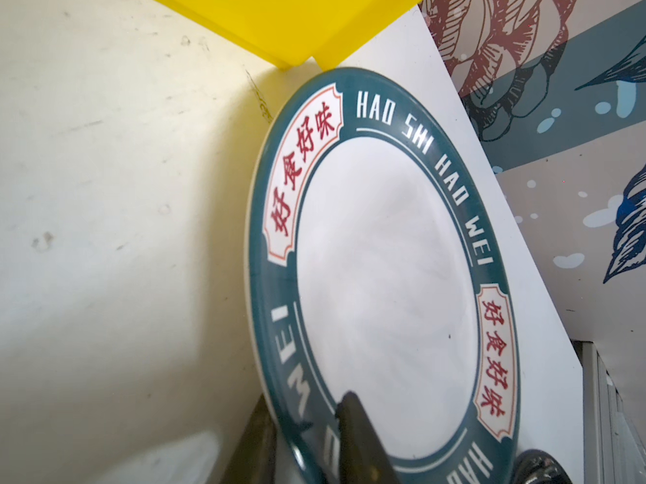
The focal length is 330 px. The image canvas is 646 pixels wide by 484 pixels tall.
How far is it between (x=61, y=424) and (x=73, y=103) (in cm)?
6.9

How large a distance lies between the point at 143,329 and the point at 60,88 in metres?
0.060

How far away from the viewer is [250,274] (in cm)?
8.5

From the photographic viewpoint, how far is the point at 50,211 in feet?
0.231

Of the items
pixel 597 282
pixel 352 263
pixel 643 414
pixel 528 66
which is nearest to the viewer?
pixel 352 263

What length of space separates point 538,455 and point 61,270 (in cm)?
22.6

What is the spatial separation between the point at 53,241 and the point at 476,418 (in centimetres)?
18.0

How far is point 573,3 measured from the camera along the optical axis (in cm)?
26.8

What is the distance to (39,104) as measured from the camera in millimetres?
72

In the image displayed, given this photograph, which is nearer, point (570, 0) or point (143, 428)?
point (143, 428)

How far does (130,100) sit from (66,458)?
0.081 meters

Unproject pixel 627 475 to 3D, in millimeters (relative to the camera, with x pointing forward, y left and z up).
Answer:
(347, -291, -209)

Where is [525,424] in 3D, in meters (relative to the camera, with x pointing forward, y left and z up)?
(0.227, -0.129, -0.109)

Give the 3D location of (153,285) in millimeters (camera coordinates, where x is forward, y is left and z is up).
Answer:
(84, 44, -10)

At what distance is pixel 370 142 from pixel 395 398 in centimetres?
10.4

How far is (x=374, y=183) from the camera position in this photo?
0.502 feet

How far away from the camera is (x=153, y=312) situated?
83mm

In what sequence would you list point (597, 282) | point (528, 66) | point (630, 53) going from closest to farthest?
1. point (630, 53)
2. point (528, 66)
3. point (597, 282)

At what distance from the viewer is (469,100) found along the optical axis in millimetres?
346

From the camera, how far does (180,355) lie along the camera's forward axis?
3.37 inches

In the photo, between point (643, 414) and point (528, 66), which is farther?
point (643, 414)

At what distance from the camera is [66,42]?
0.078 metres

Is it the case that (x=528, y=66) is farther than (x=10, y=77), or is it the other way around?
(x=528, y=66)
